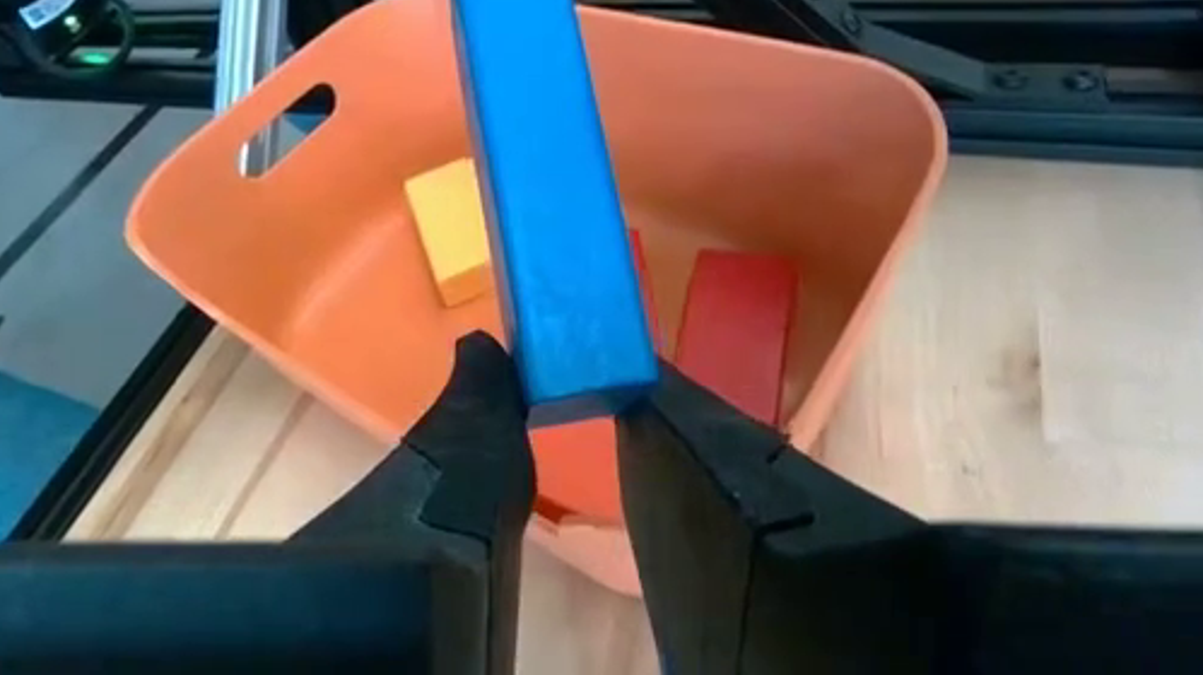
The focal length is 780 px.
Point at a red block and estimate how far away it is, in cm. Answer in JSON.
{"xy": [738, 304], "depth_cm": 24.4}
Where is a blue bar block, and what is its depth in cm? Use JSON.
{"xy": [567, 285], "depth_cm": 8.5}
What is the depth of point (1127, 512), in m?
0.183
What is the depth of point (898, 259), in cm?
15.3
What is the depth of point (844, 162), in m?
0.223
